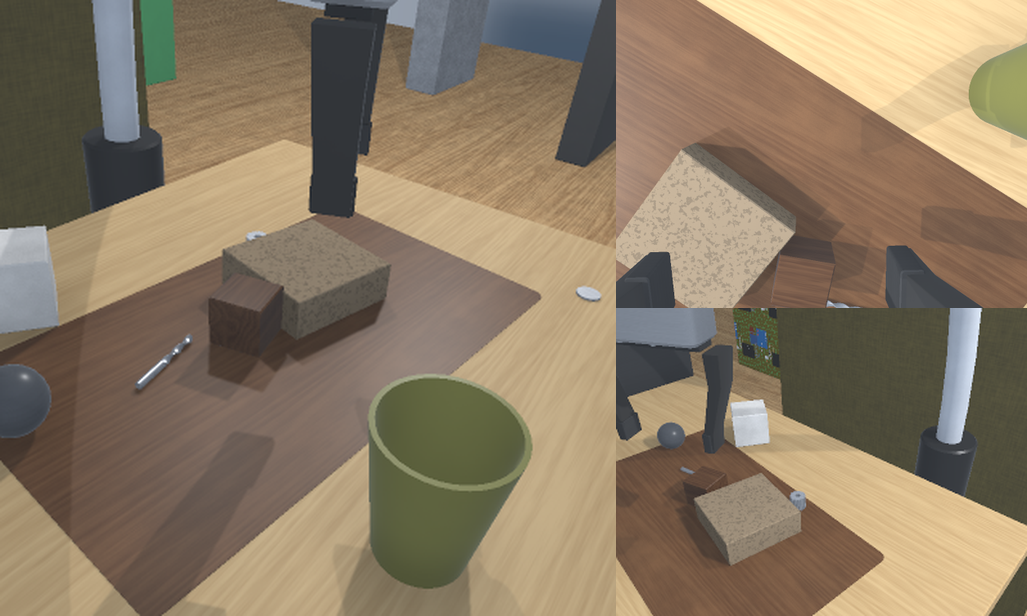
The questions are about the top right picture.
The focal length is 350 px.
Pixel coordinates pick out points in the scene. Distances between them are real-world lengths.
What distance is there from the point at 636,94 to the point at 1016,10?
0.283 metres

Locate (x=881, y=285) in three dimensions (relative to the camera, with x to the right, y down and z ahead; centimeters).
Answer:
(5.0, 11.0, 29.2)

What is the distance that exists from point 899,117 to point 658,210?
0.188 meters

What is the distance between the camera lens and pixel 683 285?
9.66 inches

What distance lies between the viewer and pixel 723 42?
0.251m

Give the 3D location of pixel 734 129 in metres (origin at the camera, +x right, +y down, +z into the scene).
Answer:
(-0.066, -0.019, 0.262)

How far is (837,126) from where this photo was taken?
0.267 meters

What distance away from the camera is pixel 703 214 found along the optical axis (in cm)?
23.7

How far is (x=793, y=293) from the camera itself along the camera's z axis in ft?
0.804

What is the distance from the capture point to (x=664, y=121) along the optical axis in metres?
0.257

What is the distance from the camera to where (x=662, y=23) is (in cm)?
24.6

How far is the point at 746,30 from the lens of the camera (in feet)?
0.822

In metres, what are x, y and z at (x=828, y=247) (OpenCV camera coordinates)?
(0.005, 0.072, 0.270)

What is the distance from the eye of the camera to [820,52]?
0.843 feet
